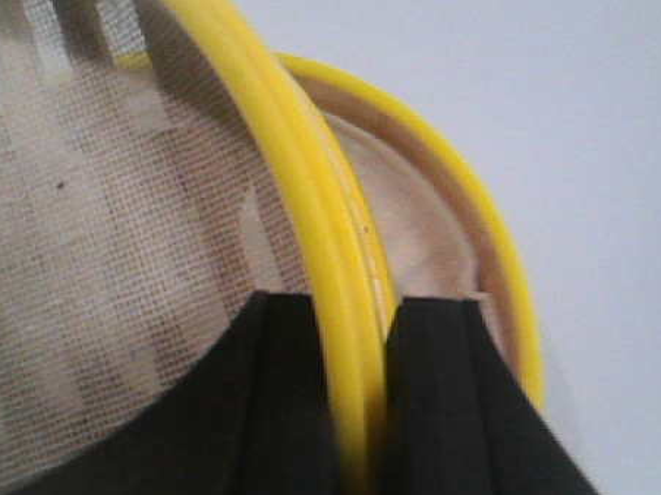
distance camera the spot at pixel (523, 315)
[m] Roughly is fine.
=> 0.27 meters.
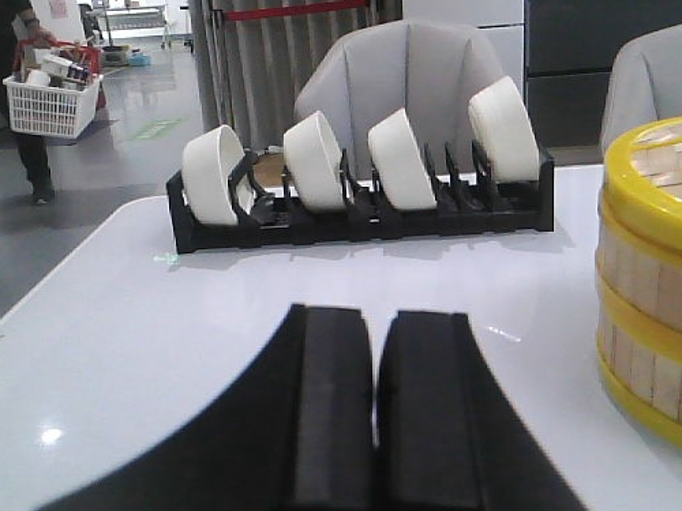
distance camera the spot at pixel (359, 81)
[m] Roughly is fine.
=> 1.50 meters.
